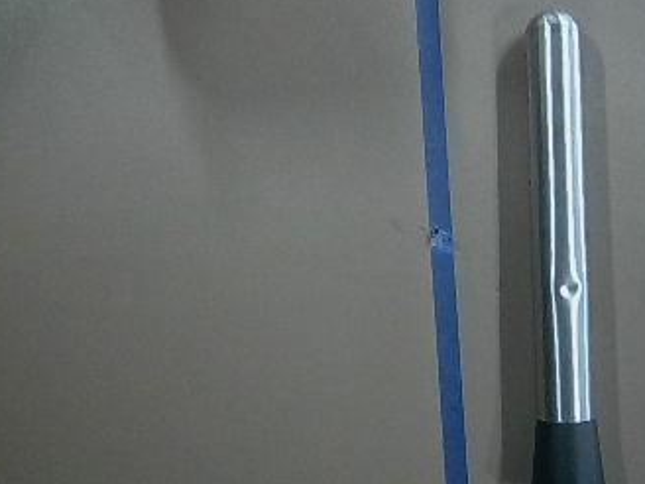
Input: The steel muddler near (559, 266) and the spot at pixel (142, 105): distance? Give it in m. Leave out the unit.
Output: 0.191
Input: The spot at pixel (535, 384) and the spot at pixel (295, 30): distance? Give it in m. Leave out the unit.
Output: 0.185
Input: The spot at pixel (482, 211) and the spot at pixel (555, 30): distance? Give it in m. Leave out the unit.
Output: 0.083
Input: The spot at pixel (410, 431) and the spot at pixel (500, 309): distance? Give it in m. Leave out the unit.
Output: 0.066
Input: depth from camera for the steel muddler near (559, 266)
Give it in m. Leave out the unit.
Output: 0.373
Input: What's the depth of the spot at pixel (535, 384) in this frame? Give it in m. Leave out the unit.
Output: 0.390
